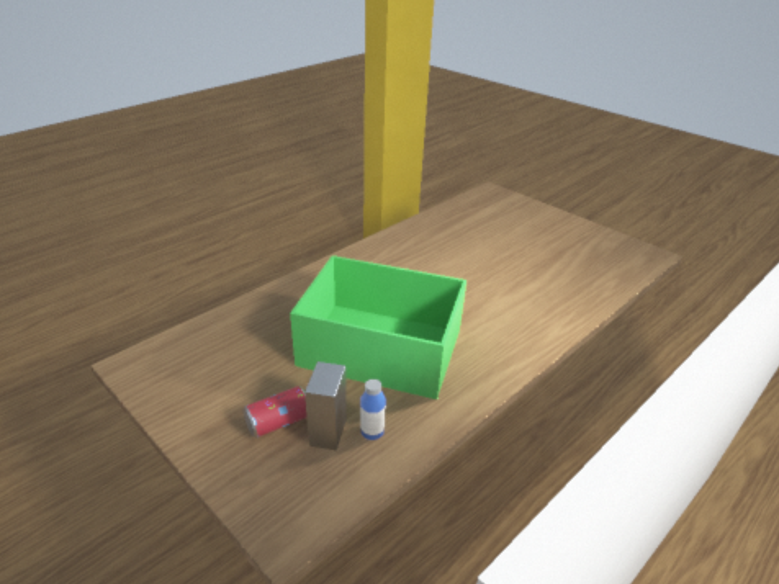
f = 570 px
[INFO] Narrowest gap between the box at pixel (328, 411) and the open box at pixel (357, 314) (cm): 12 cm
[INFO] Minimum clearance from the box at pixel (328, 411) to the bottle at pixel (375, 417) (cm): 3 cm
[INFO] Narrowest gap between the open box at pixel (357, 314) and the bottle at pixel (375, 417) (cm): 10 cm
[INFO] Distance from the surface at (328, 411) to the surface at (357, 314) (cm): 44 cm
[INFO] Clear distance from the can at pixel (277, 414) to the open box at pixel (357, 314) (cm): 10 cm
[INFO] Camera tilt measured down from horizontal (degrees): 35 degrees
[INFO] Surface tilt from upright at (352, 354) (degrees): 0 degrees
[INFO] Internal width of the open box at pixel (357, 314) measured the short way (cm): 23 cm
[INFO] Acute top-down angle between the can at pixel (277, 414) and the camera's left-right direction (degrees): 32 degrees
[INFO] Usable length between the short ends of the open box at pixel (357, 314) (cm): 31 cm
